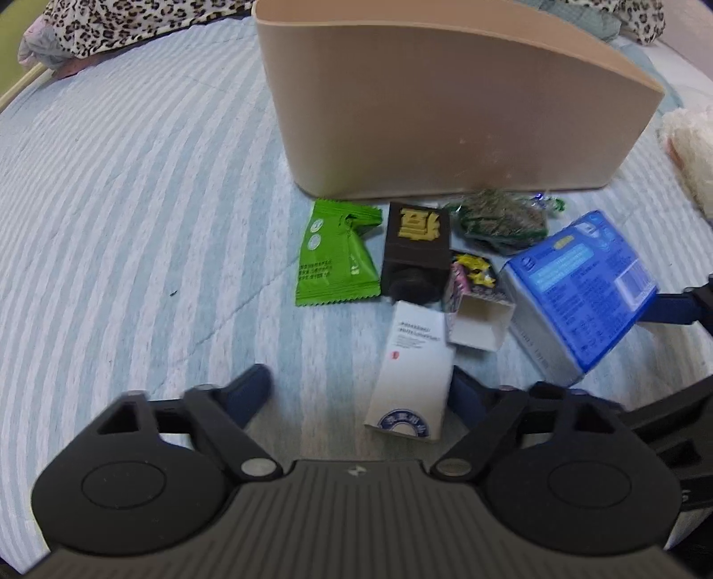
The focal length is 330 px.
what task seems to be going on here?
the gripper seems to be picking up small packages, maybe to put them in the bin.
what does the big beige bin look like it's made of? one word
plastic
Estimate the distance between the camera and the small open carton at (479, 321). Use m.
0.126
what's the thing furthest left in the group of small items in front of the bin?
a small green sealed packet
